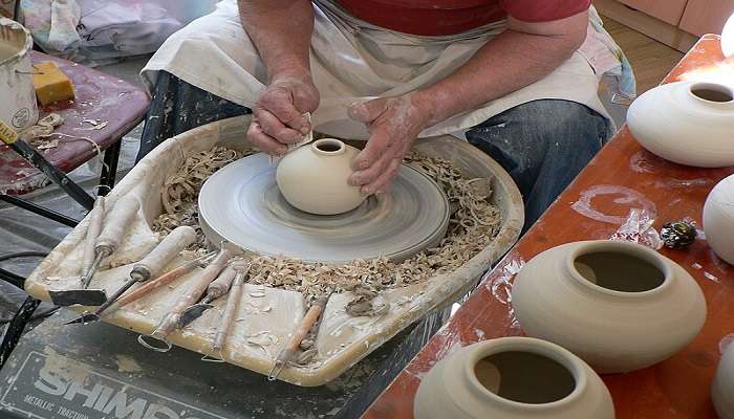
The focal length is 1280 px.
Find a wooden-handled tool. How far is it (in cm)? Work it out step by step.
Location: (148, 267)
Edges: (67, 324), (193, 228)
Apparent size = sqrt((193 - 67)**2 + (324 - 228)**2) = 158 px
Actual size ~ 18.1 cm
Distance = focal length * actual size / apparent size = 1280 * 18.1 / 158 = 146.6 cm
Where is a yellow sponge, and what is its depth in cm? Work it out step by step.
Location: (51, 83)
Edges: (38, 63), (62, 100)
Apparent size = sqrt((62 - 38)**2 + (100 - 63)**2) = 44 px
Actual size ~ 6.2 cm
Distance = focal length * actual size / apparent size = 1280 * 6.2 / 44 = 180.4 cm
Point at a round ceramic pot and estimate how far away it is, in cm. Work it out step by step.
Location: (608, 303)
Edges: (514, 288), (705, 317)
Apparent size = sqrt((705 - 514)**2 + (317 - 288)**2) = 193 px
Actual size ~ 18.0 cm
Distance = focal length * actual size / apparent size = 1280 * 18.0 / 193 = 119.4 cm
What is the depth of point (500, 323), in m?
1.258
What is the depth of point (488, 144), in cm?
175.9
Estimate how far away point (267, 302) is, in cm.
144.1
